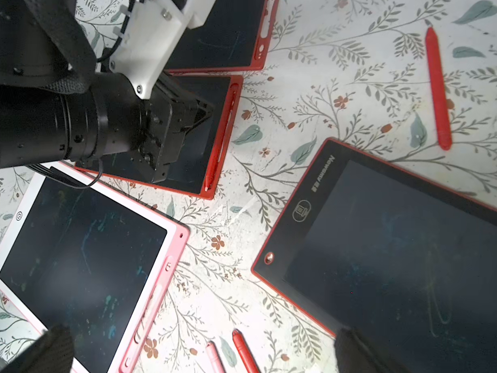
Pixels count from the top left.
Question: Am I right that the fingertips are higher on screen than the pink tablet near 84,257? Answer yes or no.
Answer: no

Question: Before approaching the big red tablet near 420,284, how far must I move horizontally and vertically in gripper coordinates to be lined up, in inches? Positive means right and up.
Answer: 6.4, -2.7

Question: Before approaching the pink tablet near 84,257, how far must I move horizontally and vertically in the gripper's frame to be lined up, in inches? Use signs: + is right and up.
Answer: -6.1, -5.4

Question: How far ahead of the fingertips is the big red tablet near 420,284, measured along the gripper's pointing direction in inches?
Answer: 3.7

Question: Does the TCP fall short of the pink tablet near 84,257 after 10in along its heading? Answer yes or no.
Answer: no

